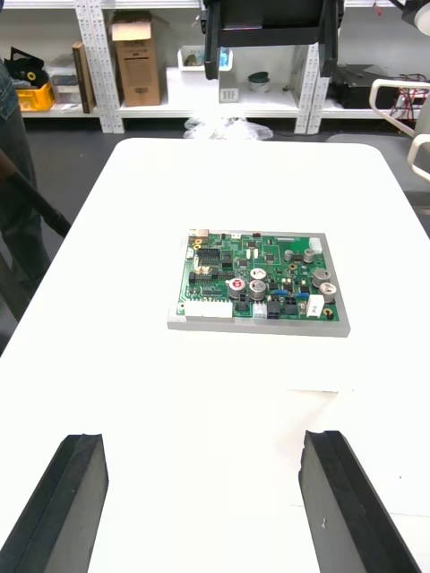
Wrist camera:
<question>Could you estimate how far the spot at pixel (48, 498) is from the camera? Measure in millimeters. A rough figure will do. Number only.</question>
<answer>88</answer>
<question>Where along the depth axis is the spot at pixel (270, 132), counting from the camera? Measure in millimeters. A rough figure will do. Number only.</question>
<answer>2574</answer>
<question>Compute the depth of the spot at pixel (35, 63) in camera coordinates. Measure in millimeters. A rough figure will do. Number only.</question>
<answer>2585</answer>
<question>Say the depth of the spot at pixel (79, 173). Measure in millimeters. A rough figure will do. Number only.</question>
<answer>2353</answer>
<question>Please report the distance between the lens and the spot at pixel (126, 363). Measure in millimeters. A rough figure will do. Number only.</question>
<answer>512</answer>
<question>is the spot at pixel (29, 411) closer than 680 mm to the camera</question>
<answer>yes</answer>
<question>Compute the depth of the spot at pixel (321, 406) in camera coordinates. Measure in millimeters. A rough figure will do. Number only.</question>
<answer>464</answer>
